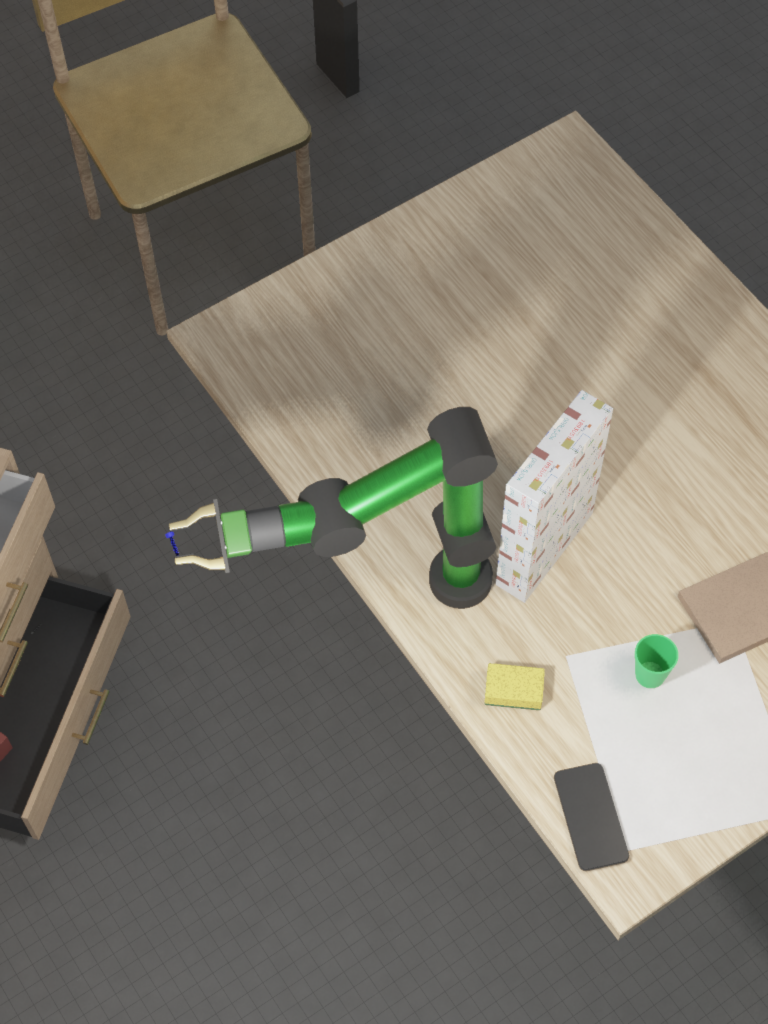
Would you say the cup at column 654, row 660 sits under 1 m away from the camera?
[1] No [2] Yes
Answer:
1
I need to know which is nearer the camera, the box at column 552, row 495 or pixel column 207, row 498.
[1] the box at column 552, row 495 [2] pixel column 207, row 498
Answer:
1
How far away from the viewer does the sponge at column 514, row 686 sit?
[1] 2.65 m [2] 6.51 m [3] 4.16 m
Answer:
1
What's the camera depth reading for pixel column 755, row 630?
[1] 2.71 m [2] 5.41 m
Answer:
1
Measure the sponge at column 514, row 686 to the box at column 552, row 495, straight line.
[1] 0.68 m [2] 0.15 m [3] 1.48 m [4] 0.32 m
Answer:
4
Give me the direct distance from the cup at column 654, row 660 to pixel column 207, row 498.
[1] 0.84 m [2] 1.38 m
Answer:
2
